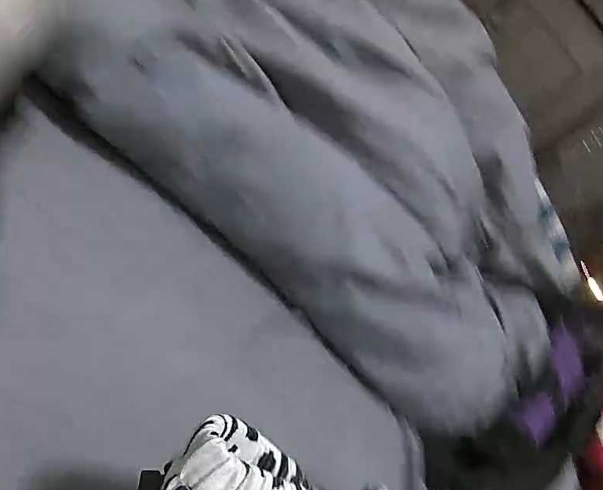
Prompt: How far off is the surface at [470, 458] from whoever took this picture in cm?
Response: The surface at [470, 458] sits 41.3 cm from the camera.

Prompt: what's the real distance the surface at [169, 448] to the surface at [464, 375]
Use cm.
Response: The vector from the surface at [169, 448] to the surface at [464, 375] has a length of 28.0 cm.

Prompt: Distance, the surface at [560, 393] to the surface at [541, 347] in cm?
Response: The distance of the surface at [560, 393] from the surface at [541, 347] is about 5.3 cm.

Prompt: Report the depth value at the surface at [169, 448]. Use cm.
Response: Seen from the camera, the surface at [169, 448] lies at a depth of 21.5 cm.

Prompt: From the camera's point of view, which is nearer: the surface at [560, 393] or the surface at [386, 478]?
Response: Comparing the surface at [560, 393] with the surface at [386, 478], the nearer to the camera is the surface at [386, 478].

